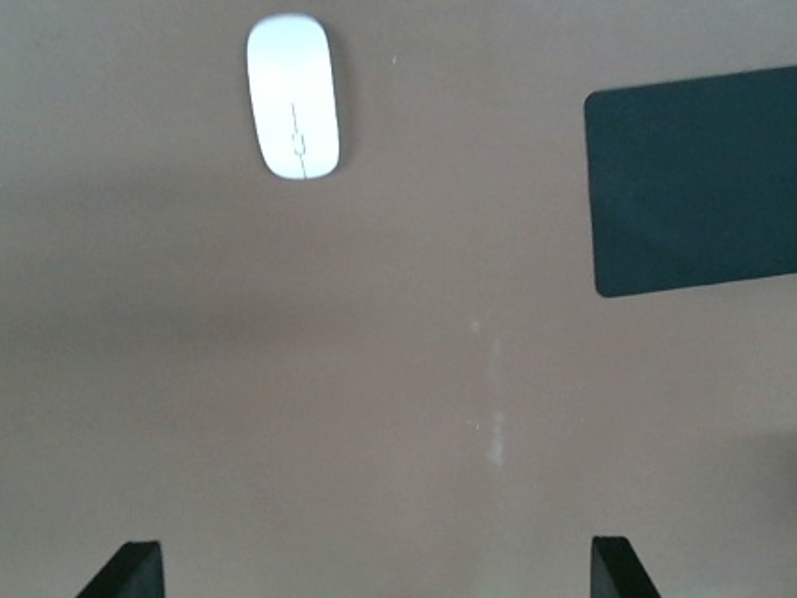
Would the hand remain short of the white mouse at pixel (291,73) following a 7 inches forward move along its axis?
yep

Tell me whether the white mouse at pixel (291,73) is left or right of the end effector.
The answer is left.

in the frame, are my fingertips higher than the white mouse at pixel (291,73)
Nope.

